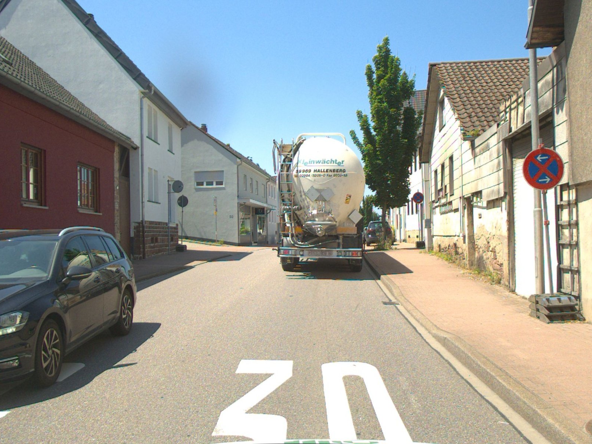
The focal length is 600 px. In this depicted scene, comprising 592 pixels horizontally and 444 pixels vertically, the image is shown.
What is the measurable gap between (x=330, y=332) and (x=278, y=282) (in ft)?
22.2

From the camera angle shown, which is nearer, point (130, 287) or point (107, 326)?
point (107, 326)

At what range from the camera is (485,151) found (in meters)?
14.2

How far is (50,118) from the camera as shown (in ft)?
53.5

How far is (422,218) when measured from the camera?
38.3 metres

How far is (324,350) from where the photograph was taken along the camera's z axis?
723 centimetres

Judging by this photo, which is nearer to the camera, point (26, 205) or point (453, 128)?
point (26, 205)

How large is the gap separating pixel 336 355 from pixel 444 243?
15.8 m

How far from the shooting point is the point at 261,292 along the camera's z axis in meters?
13.0

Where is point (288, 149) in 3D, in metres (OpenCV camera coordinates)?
(-0.22, -1.96, 16.93)

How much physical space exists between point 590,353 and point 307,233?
10.9 m

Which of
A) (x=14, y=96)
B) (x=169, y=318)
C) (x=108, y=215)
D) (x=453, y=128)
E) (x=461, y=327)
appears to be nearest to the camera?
(x=461, y=327)

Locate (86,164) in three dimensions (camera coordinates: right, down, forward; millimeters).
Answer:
(-6731, -1763, 19253)

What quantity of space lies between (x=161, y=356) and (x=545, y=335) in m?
4.63

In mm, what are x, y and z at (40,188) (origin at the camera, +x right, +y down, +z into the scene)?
(-6856, -861, 16102)

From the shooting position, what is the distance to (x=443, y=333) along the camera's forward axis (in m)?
8.00

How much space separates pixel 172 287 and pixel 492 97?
10.8 metres

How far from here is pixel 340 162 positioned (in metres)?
16.0

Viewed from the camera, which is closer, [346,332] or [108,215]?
[346,332]

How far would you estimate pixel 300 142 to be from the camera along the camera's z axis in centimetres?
1647

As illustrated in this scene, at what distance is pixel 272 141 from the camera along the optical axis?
15.9 m

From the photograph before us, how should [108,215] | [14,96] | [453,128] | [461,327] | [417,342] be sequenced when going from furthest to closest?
[108,215]
[453,128]
[14,96]
[461,327]
[417,342]

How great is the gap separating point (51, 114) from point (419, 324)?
1192 cm
